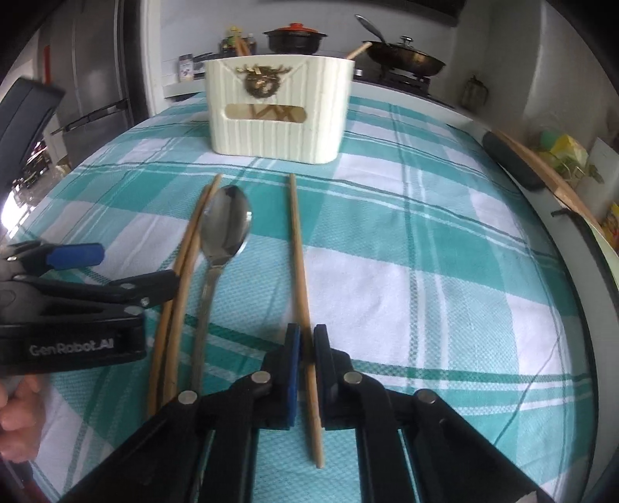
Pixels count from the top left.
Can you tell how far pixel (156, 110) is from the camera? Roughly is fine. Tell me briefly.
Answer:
It's 586 mm away.
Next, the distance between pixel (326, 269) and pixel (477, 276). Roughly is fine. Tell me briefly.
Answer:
Straight line: 132 mm.
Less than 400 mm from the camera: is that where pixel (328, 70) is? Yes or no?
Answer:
yes
